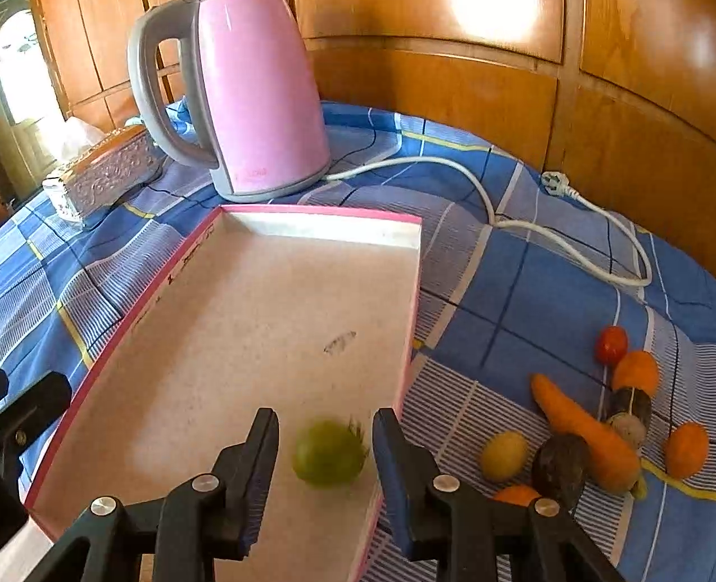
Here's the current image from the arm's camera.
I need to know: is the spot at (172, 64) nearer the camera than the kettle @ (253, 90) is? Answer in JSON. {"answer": false}
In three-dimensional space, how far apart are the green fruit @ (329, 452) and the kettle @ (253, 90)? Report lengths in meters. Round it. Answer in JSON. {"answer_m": 0.30}
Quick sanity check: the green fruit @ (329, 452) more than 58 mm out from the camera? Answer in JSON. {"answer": true}
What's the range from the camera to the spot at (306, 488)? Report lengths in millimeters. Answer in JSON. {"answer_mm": 150}
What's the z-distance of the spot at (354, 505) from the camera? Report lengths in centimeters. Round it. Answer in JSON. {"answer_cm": 14}
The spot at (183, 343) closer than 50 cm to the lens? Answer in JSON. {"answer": true}
